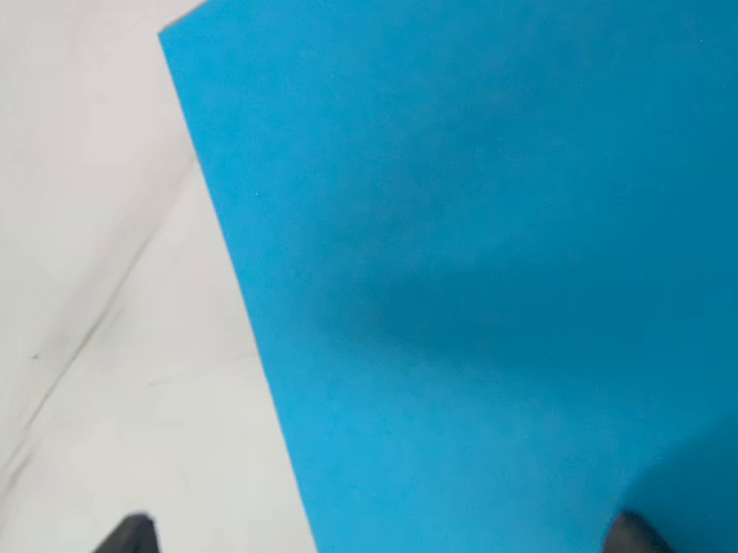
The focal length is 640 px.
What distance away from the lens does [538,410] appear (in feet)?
0.322

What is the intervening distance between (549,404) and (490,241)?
0.94 inches

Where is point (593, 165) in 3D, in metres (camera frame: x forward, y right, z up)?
(0.084, 0.030, 0.014)

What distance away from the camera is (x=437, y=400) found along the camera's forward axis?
107 millimetres

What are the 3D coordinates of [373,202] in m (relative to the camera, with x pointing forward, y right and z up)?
(0.104, 0.001, 0.012)

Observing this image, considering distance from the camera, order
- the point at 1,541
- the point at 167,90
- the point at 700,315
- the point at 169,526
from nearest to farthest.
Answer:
1. the point at 700,315
2. the point at 167,90
3. the point at 169,526
4. the point at 1,541

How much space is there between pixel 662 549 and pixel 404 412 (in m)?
0.042

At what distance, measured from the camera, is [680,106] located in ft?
0.253

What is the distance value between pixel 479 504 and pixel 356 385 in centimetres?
2.7

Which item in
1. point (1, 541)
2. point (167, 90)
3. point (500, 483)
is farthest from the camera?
point (1, 541)

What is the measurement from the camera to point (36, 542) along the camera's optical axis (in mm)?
205

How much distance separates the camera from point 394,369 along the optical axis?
11.1 centimetres

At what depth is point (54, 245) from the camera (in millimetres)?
164

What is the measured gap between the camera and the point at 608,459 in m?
0.094

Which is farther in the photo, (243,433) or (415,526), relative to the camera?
(243,433)

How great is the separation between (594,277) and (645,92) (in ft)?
0.079

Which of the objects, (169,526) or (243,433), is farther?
(169,526)

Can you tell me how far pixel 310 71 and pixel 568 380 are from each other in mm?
61

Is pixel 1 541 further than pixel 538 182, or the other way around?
pixel 1 541

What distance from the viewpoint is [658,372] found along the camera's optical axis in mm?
87

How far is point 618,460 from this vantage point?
0.094m

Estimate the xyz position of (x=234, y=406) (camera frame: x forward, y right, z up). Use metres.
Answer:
(0.142, -0.029, -0.025)
